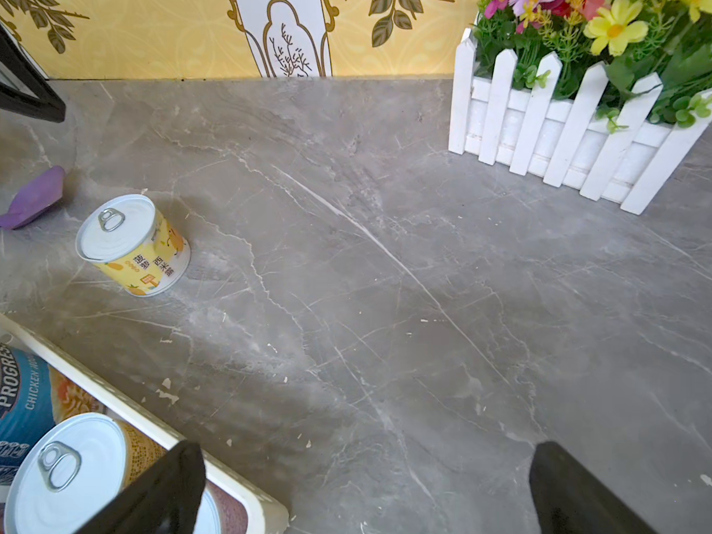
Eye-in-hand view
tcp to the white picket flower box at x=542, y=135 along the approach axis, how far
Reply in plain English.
Close to 29.6 cm.
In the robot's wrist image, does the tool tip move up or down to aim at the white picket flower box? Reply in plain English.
It's up.
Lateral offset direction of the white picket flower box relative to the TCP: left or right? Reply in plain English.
I'd say right.
